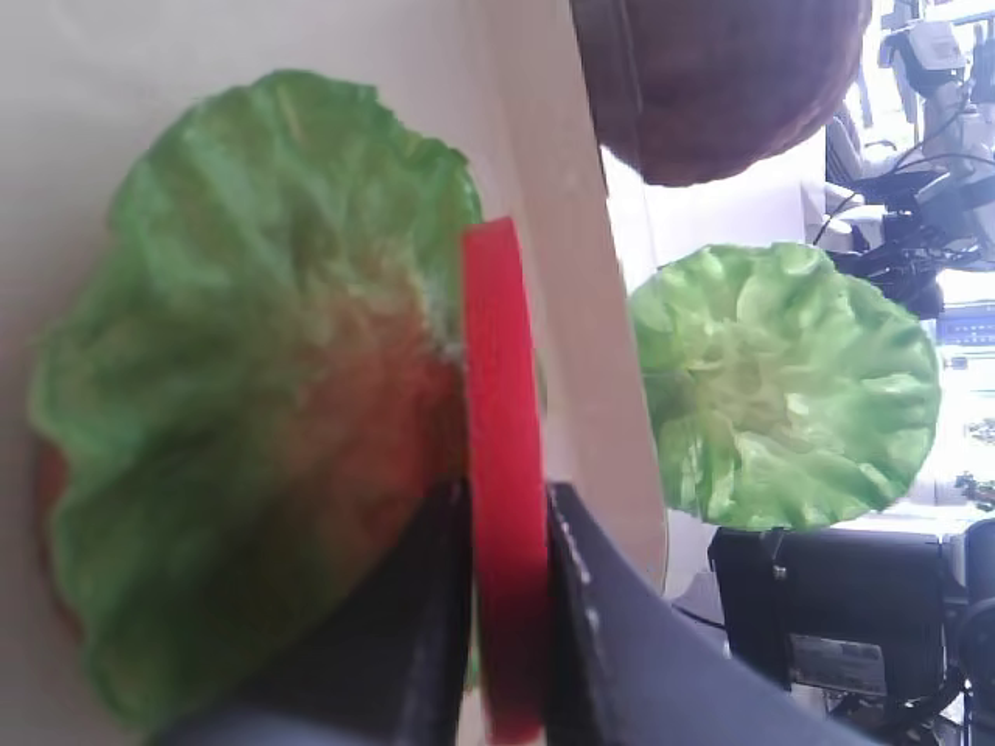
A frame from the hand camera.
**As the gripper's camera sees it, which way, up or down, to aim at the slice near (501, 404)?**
up

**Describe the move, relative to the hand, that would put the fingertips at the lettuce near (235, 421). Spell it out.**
left by four centimetres; up by two centimetres; back by zero centimetres

